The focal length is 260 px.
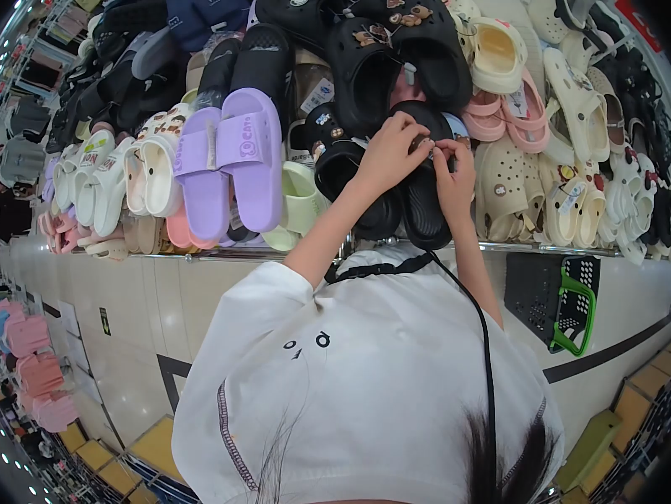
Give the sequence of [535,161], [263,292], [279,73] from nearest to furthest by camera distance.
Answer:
[263,292] < [279,73] < [535,161]

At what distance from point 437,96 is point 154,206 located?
1.915 feet

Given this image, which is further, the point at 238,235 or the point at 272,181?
the point at 238,235

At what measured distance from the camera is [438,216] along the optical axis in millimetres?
397

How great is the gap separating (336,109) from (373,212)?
17.9 centimetres

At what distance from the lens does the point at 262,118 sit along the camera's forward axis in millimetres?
358

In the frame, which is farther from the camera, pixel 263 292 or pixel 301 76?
pixel 301 76

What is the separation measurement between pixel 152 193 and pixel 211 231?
0.177 m

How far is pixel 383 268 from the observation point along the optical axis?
408 millimetres

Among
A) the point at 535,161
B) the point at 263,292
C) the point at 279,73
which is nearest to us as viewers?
the point at 263,292

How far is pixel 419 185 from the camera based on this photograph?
1.300ft

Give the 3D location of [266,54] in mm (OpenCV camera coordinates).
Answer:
(-120, -359, 354)

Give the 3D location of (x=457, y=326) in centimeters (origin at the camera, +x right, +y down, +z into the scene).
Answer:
(13.6, 8.1, 25.3)

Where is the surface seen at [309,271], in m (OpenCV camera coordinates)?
(-0.035, 0.027, 0.345)

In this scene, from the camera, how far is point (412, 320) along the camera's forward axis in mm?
272

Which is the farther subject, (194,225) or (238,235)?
(238,235)

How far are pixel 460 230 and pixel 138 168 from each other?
2.324 feet

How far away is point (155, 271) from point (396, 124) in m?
1.818

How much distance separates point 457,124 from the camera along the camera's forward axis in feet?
1.273

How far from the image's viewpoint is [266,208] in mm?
427

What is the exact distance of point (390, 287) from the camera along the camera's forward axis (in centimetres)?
34.1

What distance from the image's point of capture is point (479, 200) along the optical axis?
498 mm

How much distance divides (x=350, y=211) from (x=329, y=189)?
94 millimetres
